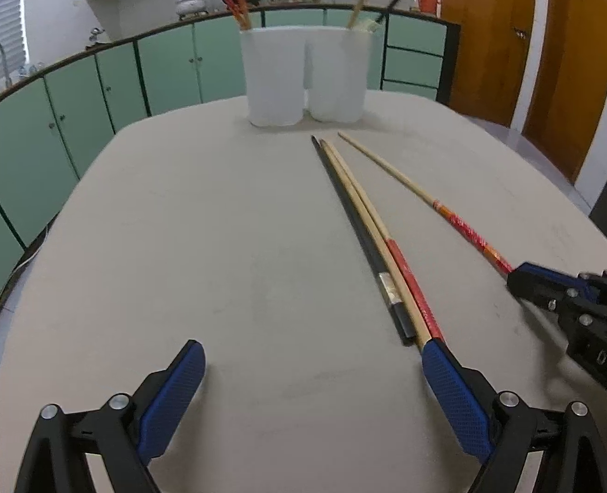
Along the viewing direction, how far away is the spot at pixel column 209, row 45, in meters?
approximately 1.42 m
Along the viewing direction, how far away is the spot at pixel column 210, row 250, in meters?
approximately 0.17 m
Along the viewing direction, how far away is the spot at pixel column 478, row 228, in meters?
approximately 0.19 m
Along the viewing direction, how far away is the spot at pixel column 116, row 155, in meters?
approximately 0.30 m
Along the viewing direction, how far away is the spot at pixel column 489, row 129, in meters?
approximately 1.84 m
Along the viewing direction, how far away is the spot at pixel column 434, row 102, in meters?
approximately 0.44 m
